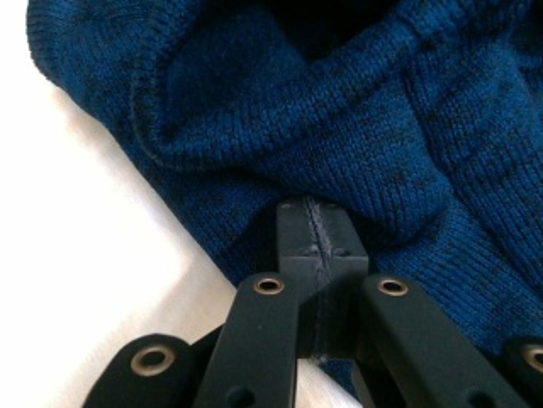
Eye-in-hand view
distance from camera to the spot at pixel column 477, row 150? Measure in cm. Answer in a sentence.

In camera coordinates, the spot at pixel column 477, row 150 has a depth of 9.8 centimeters.

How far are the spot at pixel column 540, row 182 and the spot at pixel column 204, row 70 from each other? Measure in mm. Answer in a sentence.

As the crow flies, the spot at pixel column 540, row 182 to the spot at pixel column 204, row 70 is 95 millimeters.

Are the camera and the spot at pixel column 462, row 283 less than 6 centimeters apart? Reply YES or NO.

NO.

